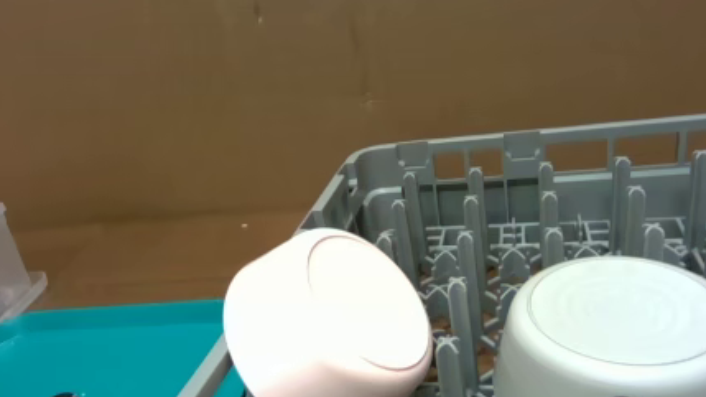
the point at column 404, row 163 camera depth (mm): 494
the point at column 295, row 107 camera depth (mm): 622
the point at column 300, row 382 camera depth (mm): 222
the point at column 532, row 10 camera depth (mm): 532
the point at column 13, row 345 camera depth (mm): 484
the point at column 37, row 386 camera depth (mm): 417
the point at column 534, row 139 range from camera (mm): 459
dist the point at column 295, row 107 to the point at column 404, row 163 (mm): 186
